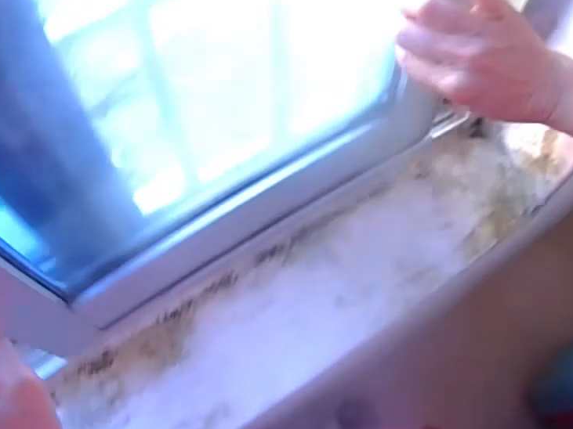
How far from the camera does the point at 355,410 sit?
3.790 ft

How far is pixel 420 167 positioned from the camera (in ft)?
1.690

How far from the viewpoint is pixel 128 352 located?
433 mm

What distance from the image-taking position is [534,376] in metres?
1.028

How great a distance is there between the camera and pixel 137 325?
438 millimetres

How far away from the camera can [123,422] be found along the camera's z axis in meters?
0.405
